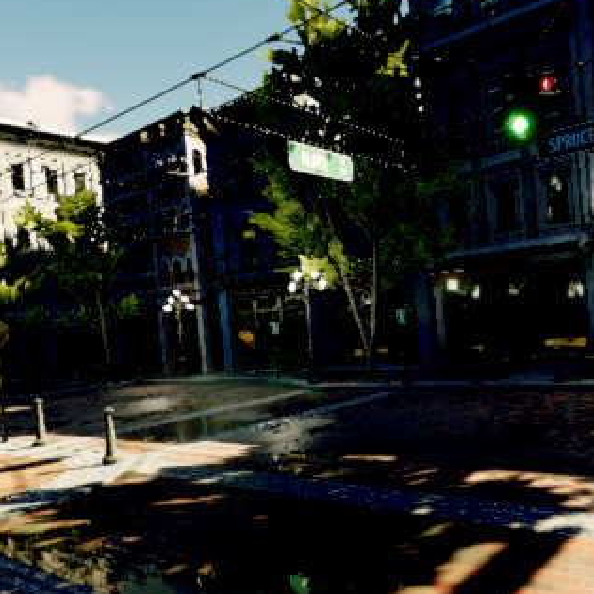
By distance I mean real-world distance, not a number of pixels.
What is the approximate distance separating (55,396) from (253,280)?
29.3 feet

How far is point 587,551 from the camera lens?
14.1ft

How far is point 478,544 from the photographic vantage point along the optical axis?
4.73 metres

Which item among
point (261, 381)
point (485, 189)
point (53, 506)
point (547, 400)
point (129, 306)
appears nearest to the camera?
point (53, 506)

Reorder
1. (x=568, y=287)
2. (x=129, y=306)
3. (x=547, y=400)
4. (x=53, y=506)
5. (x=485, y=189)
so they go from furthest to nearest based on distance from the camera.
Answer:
1. (x=129, y=306)
2. (x=485, y=189)
3. (x=568, y=287)
4. (x=547, y=400)
5. (x=53, y=506)

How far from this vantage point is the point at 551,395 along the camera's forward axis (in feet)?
40.0

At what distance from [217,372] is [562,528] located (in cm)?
2410

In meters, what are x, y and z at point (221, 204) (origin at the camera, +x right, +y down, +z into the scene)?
(-3.10, -3.90, 26.81)

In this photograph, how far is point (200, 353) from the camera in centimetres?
2860

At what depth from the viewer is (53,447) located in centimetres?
1126

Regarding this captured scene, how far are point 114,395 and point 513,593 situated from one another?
20630 mm

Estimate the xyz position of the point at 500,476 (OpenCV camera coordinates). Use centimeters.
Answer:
(236, 207, 663)

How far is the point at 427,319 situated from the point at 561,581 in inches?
633

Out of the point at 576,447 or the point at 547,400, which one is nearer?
the point at 576,447

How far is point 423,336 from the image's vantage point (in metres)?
19.8

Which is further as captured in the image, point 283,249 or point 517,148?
point 283,249

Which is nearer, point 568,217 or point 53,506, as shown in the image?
point 53,506

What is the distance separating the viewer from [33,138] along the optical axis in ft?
113

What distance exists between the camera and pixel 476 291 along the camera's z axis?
18884 millimetres

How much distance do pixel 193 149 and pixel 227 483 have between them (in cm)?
2378

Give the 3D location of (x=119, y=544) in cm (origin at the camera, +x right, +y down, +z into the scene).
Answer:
(-166, 237, 582)

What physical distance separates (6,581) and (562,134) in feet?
34.3

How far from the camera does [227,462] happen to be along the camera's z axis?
29.4 ft
